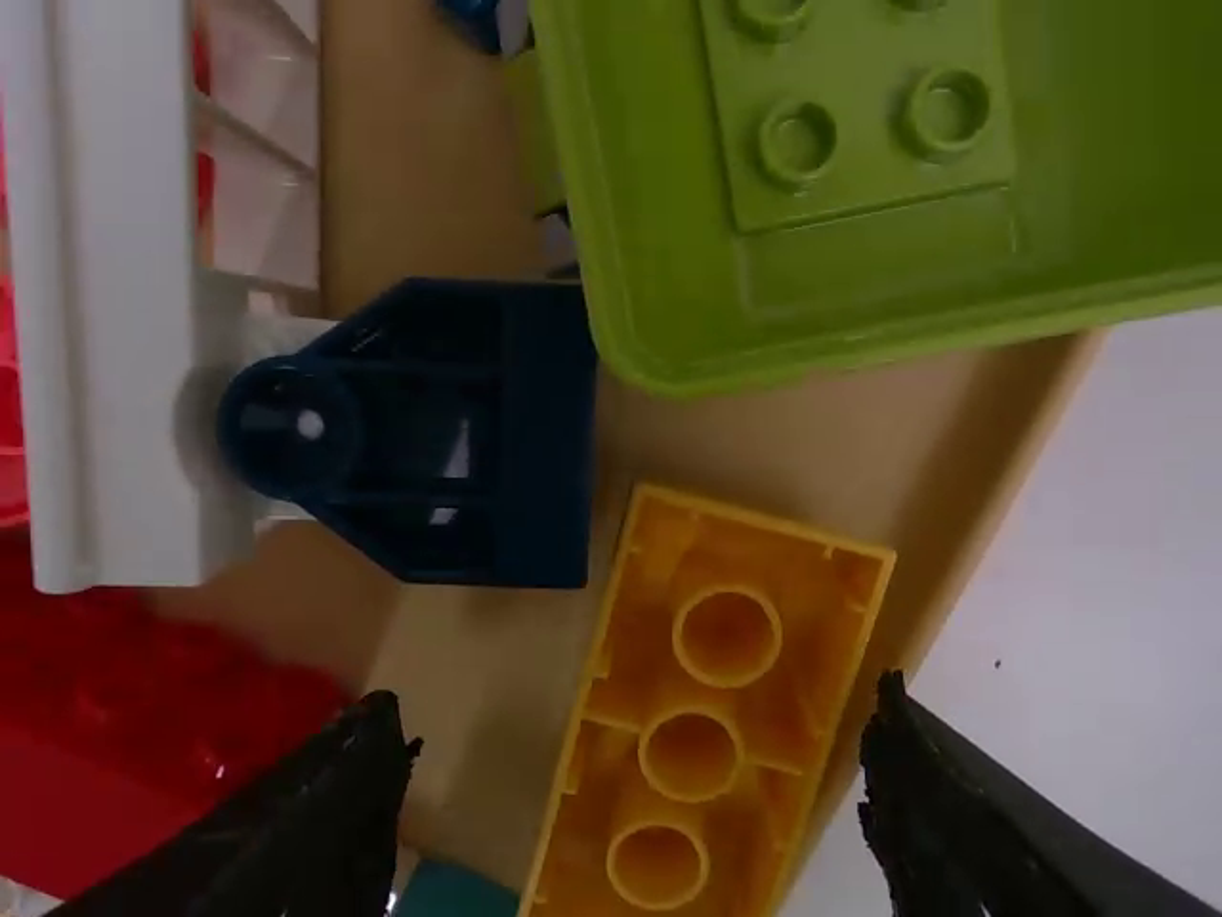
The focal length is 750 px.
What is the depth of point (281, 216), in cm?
10.0
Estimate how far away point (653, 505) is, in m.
0.094
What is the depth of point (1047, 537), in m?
0.110
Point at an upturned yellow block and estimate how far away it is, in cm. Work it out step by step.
Position in the image: (692, 751)
Edge pixels: (580, 697), (823, 765)
Span in pixels = sqrt((823 - 580)^2 + (765 - 697)^2) = 252 px
Actual span ≈ 3.1 cm
Distance = focal length * actual span / span in pixels = 750 * 3.1 / 252 = 9.2 cm
